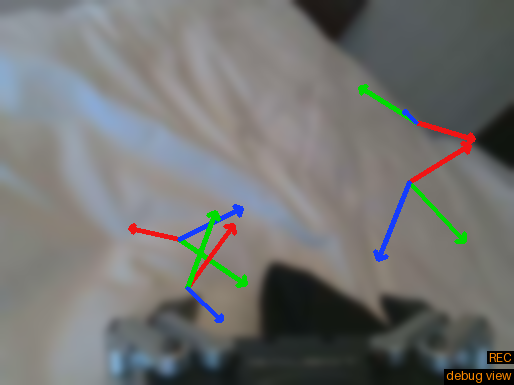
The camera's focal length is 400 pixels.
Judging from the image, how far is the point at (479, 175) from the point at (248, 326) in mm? 1396
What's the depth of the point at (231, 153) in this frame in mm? 345
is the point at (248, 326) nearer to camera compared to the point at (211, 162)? Yes
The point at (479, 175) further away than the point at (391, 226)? Yes
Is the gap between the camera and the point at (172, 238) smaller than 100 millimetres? No
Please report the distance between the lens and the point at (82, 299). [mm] 186
